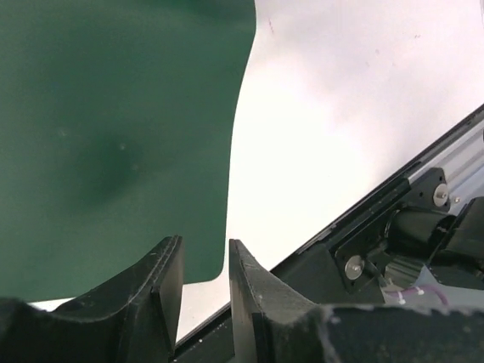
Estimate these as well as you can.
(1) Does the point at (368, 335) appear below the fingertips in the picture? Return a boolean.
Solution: True.
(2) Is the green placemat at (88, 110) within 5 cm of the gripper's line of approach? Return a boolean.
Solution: False
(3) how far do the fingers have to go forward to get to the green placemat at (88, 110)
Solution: The green placemat at (88, 110) is 13.2 cm ahead.
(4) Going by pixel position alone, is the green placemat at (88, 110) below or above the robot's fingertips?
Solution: In the 2D image, the green placemat at (88, 110) is above the robot's fingertips.
